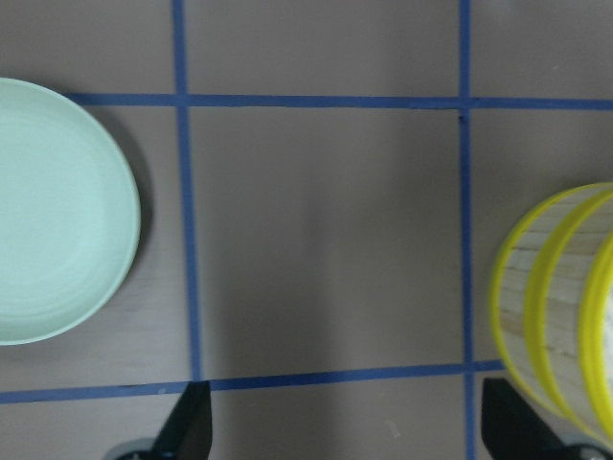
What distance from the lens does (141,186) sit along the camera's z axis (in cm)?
36.6

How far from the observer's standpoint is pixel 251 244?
379 mm

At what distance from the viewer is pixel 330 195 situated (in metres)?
0.386

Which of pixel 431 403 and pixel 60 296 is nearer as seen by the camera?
pixel 60 296

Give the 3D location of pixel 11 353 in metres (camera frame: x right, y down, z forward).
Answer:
(-0.244, 0.101, 0.361)

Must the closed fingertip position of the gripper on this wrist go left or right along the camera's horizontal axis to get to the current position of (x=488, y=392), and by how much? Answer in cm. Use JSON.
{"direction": "right", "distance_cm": 4.5}

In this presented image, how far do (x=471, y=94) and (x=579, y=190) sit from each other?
0.127m

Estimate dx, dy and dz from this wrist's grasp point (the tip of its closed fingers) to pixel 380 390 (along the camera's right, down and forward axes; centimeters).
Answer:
(5.1, 8.6, 23.7)

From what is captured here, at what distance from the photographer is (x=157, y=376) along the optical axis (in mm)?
375

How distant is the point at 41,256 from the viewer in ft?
1.173

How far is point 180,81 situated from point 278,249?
0.531 ft

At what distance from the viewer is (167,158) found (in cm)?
36.8

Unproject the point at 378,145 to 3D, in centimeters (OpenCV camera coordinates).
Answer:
(6.0, -7.4, 39.0)

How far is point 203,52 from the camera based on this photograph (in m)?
0.369

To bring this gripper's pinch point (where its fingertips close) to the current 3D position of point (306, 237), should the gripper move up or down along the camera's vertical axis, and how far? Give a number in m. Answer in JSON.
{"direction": "up", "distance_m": 0.052}

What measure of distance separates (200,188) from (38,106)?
137mm

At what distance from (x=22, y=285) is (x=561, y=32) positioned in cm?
51.8

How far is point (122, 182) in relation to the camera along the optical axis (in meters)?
0.350

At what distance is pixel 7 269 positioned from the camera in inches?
13.97

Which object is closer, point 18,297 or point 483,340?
point 18,297

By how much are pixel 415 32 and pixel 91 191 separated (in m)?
0.307

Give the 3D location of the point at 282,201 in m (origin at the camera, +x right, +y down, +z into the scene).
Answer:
(-0.025, -0.024, 0.381)

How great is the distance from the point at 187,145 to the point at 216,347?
0.173m

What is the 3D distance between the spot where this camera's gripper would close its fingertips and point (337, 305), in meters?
0.231

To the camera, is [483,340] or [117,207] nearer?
[117,207]
